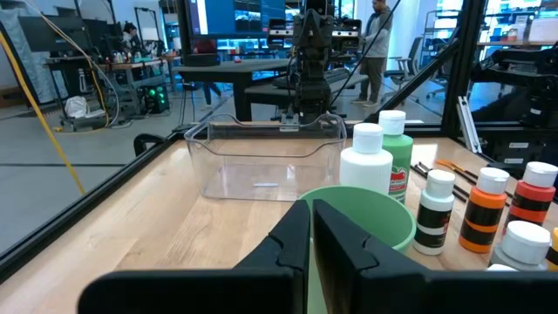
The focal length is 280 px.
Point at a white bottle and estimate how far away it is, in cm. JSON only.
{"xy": [367, 161], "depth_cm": 26.0}
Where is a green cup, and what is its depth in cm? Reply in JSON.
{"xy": [382, 216], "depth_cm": 22.1}
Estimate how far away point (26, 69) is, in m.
4.339
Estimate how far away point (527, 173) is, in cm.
29.3
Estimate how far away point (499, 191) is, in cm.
31.0
